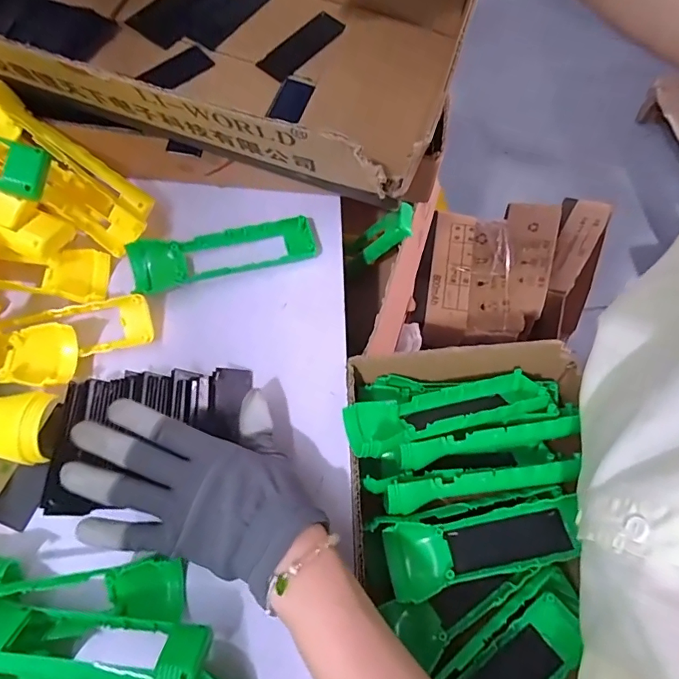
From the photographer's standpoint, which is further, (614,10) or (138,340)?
(138,340)

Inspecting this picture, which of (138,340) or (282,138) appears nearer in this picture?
(282,138)

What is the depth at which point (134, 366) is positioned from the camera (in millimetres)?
402

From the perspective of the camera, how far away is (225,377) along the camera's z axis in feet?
1.29

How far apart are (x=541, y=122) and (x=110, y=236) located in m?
1.29

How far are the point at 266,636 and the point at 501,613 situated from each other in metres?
0.17

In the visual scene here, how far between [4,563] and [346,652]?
0.24m

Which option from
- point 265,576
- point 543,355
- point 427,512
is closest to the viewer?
point 265,576

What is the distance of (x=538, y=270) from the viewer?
0.72 meters

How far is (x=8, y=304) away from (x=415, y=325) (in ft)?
1.44

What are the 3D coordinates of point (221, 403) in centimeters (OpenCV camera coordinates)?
(-9.5, 5.1, 38.7)

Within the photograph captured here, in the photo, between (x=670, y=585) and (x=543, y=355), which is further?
(x=543, y=355)

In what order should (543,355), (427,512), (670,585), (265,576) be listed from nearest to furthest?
(670,585)
(265,576)
(427,512)
(543,355)

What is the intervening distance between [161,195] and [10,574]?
1.110 ft

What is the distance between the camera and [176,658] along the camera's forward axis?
28.9 centimetres

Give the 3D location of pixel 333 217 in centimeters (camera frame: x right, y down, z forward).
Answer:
(-0.5, -11.6, 44.7)

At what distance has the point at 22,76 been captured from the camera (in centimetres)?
36.1

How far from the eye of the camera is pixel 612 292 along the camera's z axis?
1202mm

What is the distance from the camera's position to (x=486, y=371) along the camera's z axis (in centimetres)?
42.9

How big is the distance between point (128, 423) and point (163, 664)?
0.481ft

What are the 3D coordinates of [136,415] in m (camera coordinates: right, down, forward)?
(-0.139, 0.052, 0.328)

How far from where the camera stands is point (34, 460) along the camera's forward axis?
0.34m

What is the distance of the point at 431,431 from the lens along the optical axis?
1.174ft
